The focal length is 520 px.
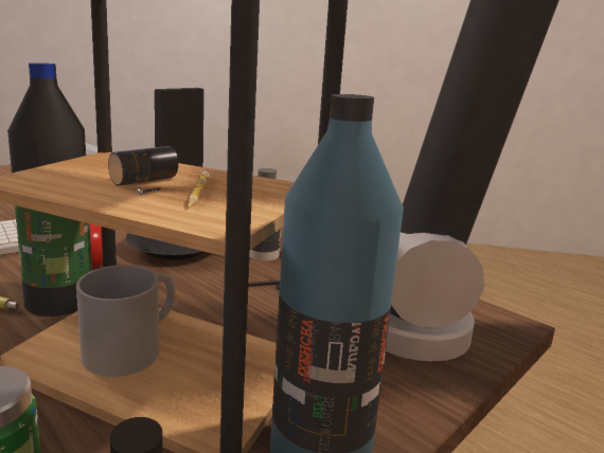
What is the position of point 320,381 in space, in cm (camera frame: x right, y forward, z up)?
(1.3, 39.6, -11.5)

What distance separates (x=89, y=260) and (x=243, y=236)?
0.389 metres

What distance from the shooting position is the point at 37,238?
60.1 cm

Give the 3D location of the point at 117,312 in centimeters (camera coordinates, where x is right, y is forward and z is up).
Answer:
(-18.2, 49.9, -8.5)

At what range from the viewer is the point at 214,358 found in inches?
22.37

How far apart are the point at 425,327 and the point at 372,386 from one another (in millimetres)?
229

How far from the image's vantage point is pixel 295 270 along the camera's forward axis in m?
0.381

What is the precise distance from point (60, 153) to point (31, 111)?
0.191 ft

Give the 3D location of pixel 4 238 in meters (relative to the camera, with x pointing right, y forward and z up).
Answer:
(-0.491, 0.814, -0.021)

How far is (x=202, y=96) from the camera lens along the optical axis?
229.3 centimetres

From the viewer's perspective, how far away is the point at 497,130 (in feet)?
1.843

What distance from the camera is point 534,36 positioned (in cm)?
53.3

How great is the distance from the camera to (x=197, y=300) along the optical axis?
2.332 ft

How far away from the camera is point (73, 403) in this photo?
49.1 centimetres

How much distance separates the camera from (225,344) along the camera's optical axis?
0.387 meters
